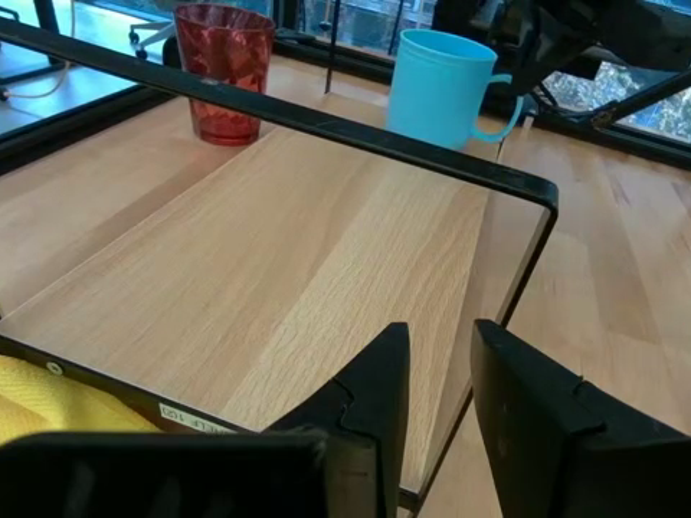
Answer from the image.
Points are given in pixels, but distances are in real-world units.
[INFO] est. distance the spot at pixel [238, 120] to the spot at pixel [507, 146]: 34 cm.
[INFO] est. distance the spot at pixel [98, 343] to the spot at pixel [552, 409]: 21 cm.
[INFO] est. distance the spot at pixel [321, 359] to the spot at pixel [313, 32]: 75 cm.
[INFO] the spot at pixel [238, 120] depth: 47 cm.
[INFO] nearest to cam (the spot at pixel [507, 146]|the spot at pixel [98, 343]): The spot at pixel [98, 343].
[INFO] nearer item, the spot at pixel [313, 32] vs the spot at pixel [552, 409]: The spot at pixel [552, 409].
[INFO] lens-to-spot at pixel [278, 383] distance: 21 cm.
